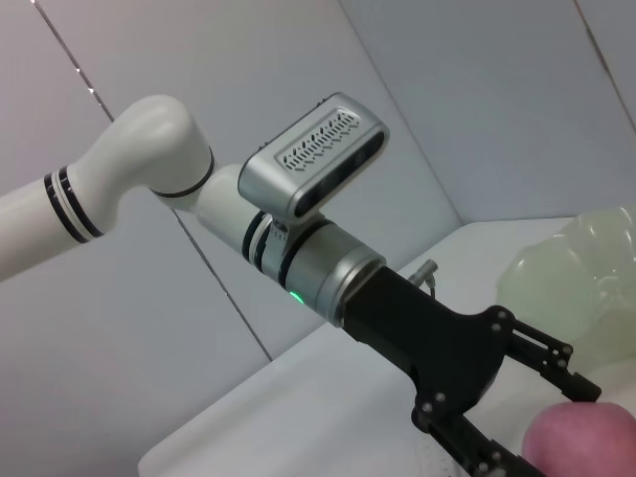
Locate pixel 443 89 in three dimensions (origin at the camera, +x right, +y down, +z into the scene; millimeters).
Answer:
(168, -201, 854)

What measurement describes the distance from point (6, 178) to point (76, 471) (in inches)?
15.15

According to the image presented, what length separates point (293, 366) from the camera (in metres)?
0.829

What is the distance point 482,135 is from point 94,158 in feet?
1.736

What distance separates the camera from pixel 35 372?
0.813 meters

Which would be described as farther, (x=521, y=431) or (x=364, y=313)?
(x=521, y=431)

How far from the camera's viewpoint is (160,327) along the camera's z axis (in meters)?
0.865

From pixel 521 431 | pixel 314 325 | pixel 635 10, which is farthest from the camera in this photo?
pixel 314 325

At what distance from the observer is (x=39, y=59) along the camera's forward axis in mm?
815

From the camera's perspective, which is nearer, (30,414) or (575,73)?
(575,73)

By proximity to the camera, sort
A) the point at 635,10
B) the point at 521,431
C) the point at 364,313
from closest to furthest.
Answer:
the point at 364,313 < the point at 521,431 < the point at 635,10

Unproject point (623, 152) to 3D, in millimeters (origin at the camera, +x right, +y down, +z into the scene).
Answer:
(313, -88, 650)

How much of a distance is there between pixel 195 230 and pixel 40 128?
23.2 cm

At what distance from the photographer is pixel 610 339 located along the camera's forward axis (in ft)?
1.440

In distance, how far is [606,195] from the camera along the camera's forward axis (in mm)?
705

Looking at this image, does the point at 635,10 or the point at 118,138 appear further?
the point at 635,10

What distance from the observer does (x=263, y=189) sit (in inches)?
14.17

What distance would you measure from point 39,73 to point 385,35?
1.516 ft

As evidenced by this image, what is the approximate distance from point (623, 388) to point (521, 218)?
45.7 centimetres

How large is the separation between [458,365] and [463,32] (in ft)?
1.705

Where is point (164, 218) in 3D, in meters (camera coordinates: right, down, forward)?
(-0.208, -0.028, 0.866)

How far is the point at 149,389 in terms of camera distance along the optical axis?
2.822 ft

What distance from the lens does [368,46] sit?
0.951m
